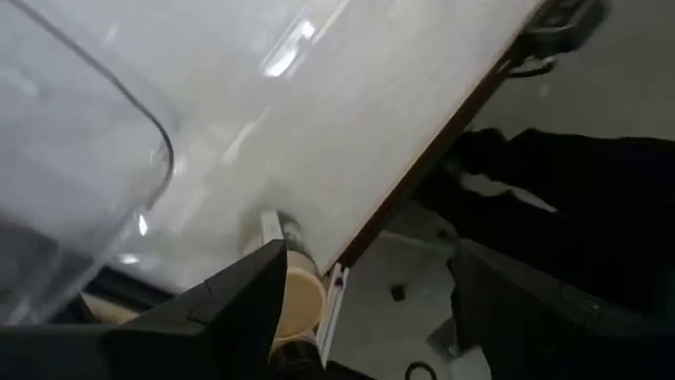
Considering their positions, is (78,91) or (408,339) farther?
(408,339)

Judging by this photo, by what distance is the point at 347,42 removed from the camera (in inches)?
11.67

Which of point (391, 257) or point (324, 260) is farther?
point (391, 257)

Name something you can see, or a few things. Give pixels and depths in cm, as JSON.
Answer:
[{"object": "dark rail", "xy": [409, 182], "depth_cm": 36.5}]

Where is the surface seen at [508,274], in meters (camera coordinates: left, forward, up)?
(-0.039, 0.079, -0.019)

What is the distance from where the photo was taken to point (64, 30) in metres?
0.24

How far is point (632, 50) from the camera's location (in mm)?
1314

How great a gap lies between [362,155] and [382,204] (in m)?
0.06

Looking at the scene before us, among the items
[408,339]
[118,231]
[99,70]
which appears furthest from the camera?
[408,339]

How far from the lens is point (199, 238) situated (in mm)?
321

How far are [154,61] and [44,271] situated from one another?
20.4 centimetres

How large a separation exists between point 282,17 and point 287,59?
0.03 meters

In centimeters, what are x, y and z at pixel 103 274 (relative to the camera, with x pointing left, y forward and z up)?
(21.2, 30.3, -7.3)

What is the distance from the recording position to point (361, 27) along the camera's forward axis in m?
0.29

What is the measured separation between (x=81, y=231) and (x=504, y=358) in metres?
0.33

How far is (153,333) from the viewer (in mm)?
44

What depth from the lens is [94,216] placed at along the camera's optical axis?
28.7 centimetres

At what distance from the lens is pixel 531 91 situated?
4.198 feet
